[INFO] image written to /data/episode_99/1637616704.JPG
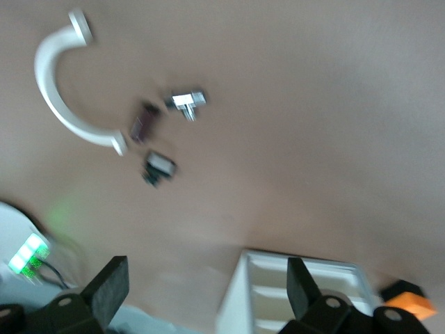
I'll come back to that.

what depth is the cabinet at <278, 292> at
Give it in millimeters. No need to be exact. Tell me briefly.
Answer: Approximately 556 mm.
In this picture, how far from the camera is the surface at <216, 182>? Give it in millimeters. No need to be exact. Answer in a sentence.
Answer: The camera is 506 mm from the surface at <216, 182>.
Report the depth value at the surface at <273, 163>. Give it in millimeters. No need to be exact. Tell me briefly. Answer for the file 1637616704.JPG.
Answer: Around 474 mm.
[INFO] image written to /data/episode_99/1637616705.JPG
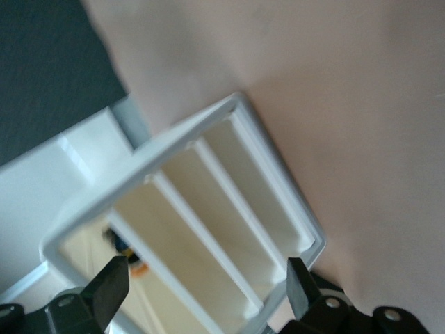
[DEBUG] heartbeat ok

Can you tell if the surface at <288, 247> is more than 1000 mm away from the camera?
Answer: No.
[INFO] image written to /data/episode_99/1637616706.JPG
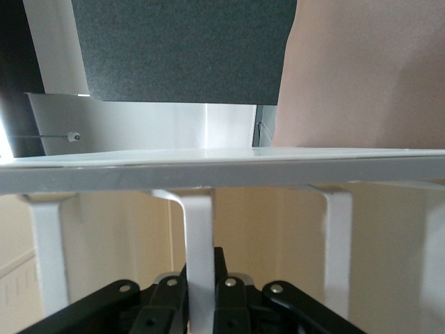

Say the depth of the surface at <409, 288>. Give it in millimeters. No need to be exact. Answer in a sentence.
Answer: The depth is 174 mm.
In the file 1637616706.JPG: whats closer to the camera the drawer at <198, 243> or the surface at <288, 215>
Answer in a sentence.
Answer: That would be the drawer at <198, 243>.
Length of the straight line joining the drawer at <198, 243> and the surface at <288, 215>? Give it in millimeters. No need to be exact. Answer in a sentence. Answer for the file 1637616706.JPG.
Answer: I'd say 176 mm.
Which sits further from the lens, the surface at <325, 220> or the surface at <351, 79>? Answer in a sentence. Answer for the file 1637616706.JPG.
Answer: The surface at <351, 79>, it's more distant.
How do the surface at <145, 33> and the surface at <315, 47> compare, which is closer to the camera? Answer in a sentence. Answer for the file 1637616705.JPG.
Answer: The surface at <315, 47> sits closer.
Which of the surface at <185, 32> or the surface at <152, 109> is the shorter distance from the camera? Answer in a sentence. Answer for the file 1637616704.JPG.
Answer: It's the surface at <185, 32>.
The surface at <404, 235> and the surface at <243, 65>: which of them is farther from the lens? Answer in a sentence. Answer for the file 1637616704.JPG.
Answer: It's the surface at <404, 235>.
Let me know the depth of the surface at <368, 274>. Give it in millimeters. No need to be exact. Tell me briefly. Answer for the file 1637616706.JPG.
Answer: Close to 203 mm.
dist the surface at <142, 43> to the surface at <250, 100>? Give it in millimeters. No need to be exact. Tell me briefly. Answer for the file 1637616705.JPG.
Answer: About 274 mm.
